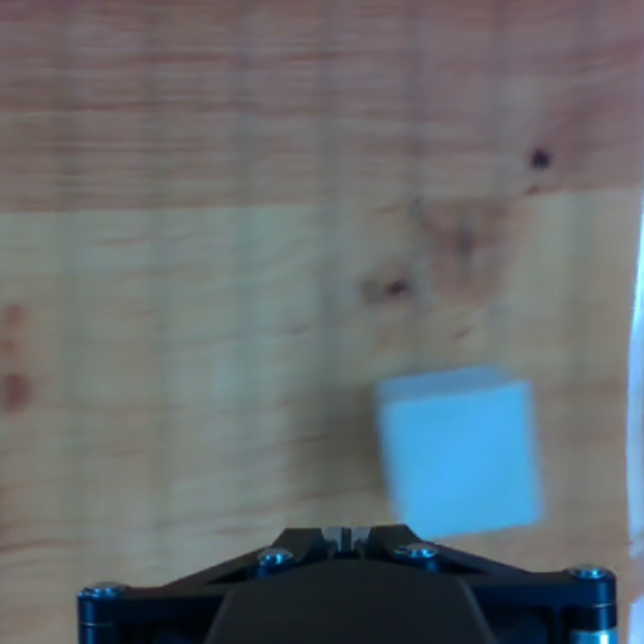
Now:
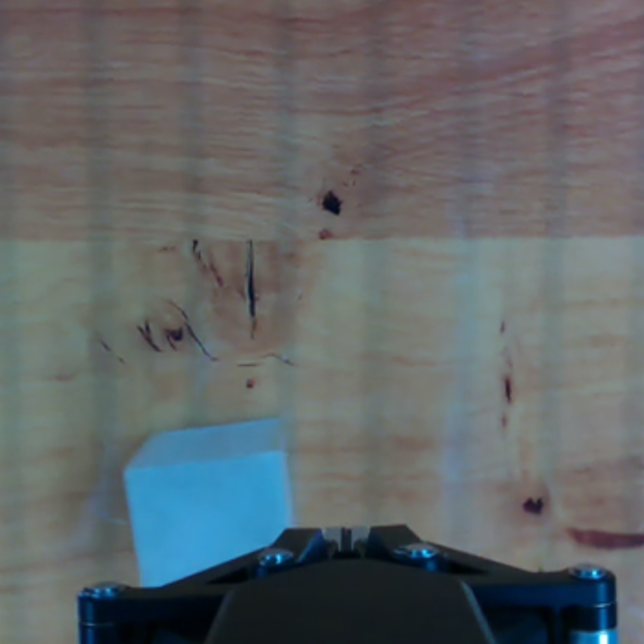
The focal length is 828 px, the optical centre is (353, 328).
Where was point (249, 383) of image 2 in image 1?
[461, 332]
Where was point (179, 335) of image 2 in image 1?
[399, 289]
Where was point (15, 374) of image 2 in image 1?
[253, 328]
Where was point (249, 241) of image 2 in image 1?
[465, 199]
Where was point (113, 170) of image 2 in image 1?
[341, 136]
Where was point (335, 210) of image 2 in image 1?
[543, 167]
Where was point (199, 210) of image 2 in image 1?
[420, 172]
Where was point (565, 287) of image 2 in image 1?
out of view
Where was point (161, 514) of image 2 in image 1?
[426, 443]
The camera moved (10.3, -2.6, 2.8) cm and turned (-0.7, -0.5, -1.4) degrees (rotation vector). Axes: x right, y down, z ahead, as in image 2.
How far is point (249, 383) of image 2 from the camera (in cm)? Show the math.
In image 1: (461, 332)
Lens distortion: small
Corrected for the turn = (461, 332) rotated by (0.7, 0.5, 1.4) degrees = (468, 325)
Disparity in x = 468 - 249 = 219 px
Pixels from centre = 468 - 353 = 115 px
Depth = (focal length * move right - pixels from centre * move ahead) / disparity = (828 * 10.3 - 115 * 2.8) / 219 = (8528.4 - 322) / 219 = 8206.4 / 219 = 37.5 cm
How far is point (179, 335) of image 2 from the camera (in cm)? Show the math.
In image 1: (399, 289)
Lens distortion: small
Corrected for the turn = (399, 289) rotated by (0.7, 0.5, 1.4) degrees = (407, 280)
Disparity in x = 407 - 179 = 228 px
Pixels from centre = 407 - 353 = 54 px
Depth = (focal length * move right - pixels from centre * move ahead) / disparity = (828 * 10.3 - 54 * 2.8) / 228 = (8528.4 - 151.2) / 228 = 8377.2 / 228 = 36.7 cm
